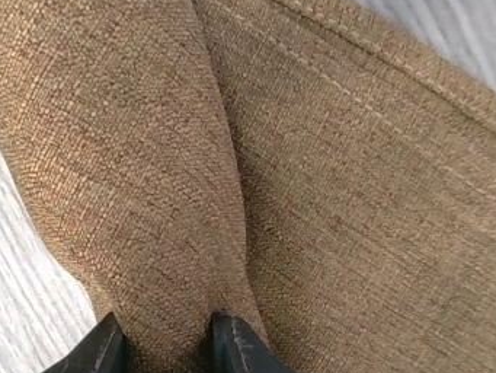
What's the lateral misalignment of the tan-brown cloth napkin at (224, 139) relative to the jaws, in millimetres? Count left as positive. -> -12
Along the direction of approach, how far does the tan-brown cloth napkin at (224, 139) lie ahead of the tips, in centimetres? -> 2.9
